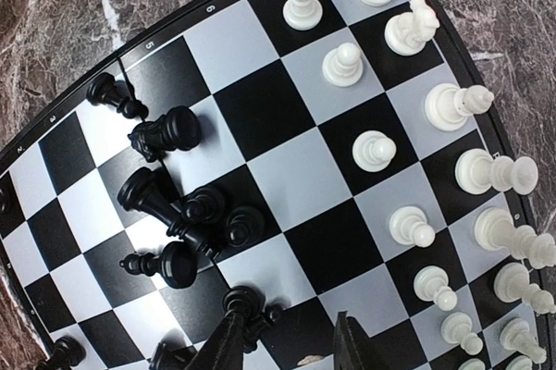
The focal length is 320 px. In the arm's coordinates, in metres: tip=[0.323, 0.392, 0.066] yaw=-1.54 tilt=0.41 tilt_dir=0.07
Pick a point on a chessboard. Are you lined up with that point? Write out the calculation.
Chessboard: at (225, 58)
Going straight down, the gripper lands at: (290, 291)
Error right in the picture ≈ -0.026 m
Error up in the picture ≈ 0.097 m
Picture right, in the arm's axes = (cos(yaw), sin(yaw)) = (cos(-1.54), sin(-1.54)) = (0.031, -1.000)
Picture up, in the arm's axes = (-sin(yaw), cos(yaw)) = (1.000, 0.031)
Move = error right · picture right + error up · picture up = -0.026 · (0.031, -1.000) + 0.097 · (1.000, 0.031) = (0.096, 0.029) m
New position = tip + move = (0.323, 0.392) + (0.096, 0.029) = (0.419, 0.421) m
Length of the move = √(0.096² + 0.029²) = 0.100 m
Lined up (within 0.02 m)? 0.100 ≥ 0.02, so no
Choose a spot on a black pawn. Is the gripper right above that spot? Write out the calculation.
Black pawn: at (102, 92)
Going straight down, the gripper lands at: (290, 291)
Error right in the picture ≈ -0.077 m
Error up in the picture ≈ 0.084 m
Picture right, in the arm's axes = (cos(yaw), sin(yaw)) = (cos(-1.54), sin(-1.54)) = (0.031, -1.000)
Picture up, in the arm's axes = (-sin(yaw), cos(yaw)) = (1.000, 0.031)
Move = error right · picture right + error up · picture up = -0.077 · (0.031, -1.000) + 0.084 · (1.000, 0.031) = (0.082, 0.080) m
New position = tip + move = (0.323, 0.392) + (0.082, 0.080) = (0.405, 0.472) m
Length of the move = √(0.082² + 0.080²) = 0.115 m
Lined up (within 0.02 m)? 0.115 ≥ 0.02, so no
